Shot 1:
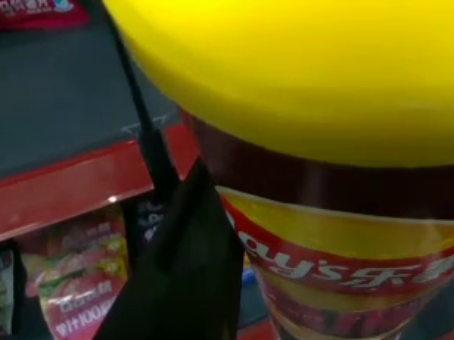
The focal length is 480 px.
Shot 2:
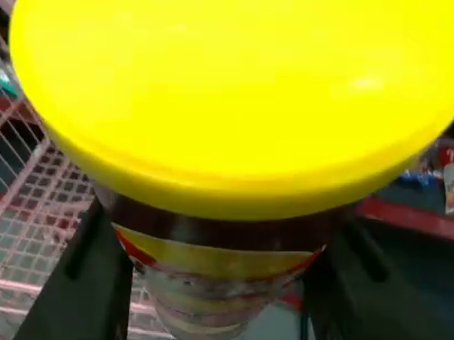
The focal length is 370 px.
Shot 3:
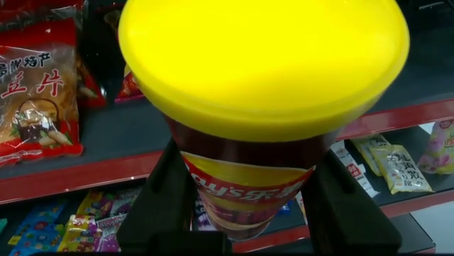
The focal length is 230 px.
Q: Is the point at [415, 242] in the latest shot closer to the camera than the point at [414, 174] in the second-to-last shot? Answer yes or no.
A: No
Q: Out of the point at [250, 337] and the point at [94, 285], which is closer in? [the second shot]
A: point at [94, 285]
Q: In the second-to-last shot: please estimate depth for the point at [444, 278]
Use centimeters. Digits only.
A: 109.9
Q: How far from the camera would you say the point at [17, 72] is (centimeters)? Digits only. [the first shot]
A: 40.5
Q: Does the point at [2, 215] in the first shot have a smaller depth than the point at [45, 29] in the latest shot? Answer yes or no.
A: Yes
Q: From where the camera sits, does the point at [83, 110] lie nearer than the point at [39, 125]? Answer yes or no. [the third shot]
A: No
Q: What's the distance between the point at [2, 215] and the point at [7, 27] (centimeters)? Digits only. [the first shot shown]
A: 18.4
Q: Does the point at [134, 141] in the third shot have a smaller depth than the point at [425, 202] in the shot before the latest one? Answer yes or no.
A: Yes
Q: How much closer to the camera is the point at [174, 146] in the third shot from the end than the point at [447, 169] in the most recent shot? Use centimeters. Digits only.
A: 42.4
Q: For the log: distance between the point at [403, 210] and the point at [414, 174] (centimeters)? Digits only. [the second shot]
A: 8.0
